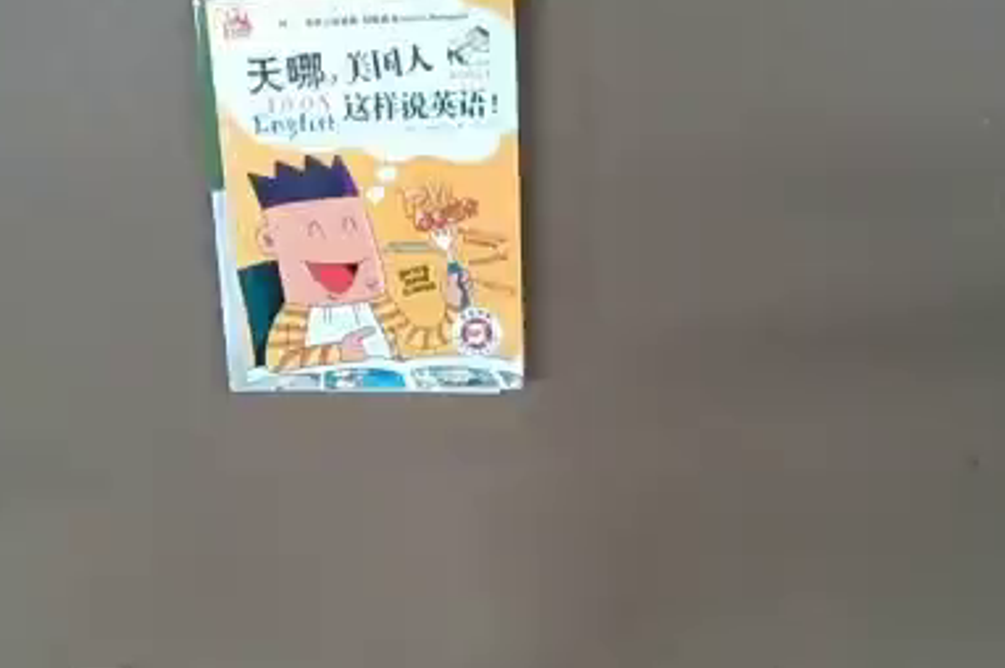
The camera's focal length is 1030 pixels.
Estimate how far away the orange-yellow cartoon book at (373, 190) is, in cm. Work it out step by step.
Real span ~ 18.4 cm
Edge pixels: (211, 195), (518, 187)
Apparent span = sqrt((518 - 211)**2 + (195 - 187)**2) = 307 px
Depth = focal length * real span / apparent span = 1030 * 18.4 / 307 = 61.7 cm
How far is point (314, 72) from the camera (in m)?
0.58
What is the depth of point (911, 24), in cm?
58.2
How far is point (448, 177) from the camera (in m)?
0.60
